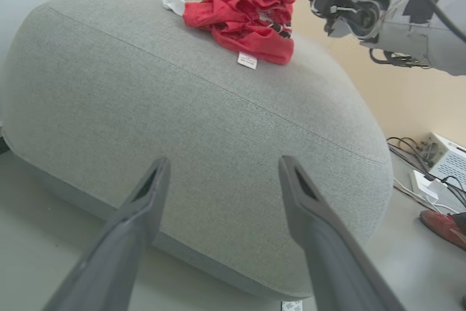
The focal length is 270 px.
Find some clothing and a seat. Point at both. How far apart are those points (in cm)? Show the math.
Clothing: pixel (248, 5), depth ~ 35.8 cm
Seat: pixel (198, 112), depth ~ 31.4 cm
Offset across the image ~ 16.3 cm
Depth offset = 35.8 - 31.4 = 4.4 cm
Total distance = sqrt(offset across the image**2 + depth offset**2) = sqrt(16.3**2 + 4.4**2) = 16.9 cm
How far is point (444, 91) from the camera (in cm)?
126.3
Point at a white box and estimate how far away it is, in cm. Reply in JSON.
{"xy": [462, 159], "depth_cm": 119.8}
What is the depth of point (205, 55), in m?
0.342
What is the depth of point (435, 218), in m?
0.877
